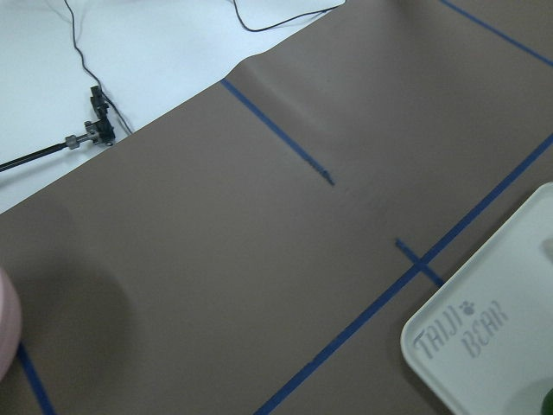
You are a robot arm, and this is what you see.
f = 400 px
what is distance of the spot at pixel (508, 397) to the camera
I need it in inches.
16.1 inches from the camera.
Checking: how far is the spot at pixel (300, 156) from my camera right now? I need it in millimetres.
Around 562 millimetres.
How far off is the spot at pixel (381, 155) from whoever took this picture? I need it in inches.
About 22.2 inches from the camera.
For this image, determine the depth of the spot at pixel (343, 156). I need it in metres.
Looks like 0.562 metres.
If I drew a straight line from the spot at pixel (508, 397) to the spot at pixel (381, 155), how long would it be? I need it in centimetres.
Somewhere around 32.3 centimetres.
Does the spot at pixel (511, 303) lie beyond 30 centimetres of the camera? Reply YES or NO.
YES.
